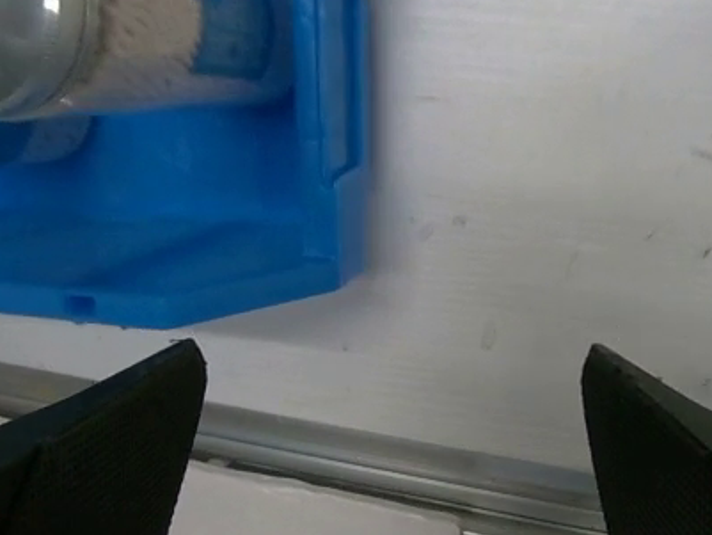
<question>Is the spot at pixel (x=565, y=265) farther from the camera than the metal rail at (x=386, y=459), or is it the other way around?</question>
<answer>metal rail at (x=386, y=459)</answer>
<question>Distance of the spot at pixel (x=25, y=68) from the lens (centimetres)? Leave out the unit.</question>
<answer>16.2</answer>
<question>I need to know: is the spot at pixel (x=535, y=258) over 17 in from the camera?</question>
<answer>no</answer>
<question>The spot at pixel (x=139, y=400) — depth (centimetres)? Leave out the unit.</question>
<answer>12.0</answer>
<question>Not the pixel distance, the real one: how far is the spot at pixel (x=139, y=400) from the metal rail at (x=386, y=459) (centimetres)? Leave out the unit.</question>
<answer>23.2</answer>
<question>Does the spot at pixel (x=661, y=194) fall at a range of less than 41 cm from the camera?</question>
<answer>yes</answer>
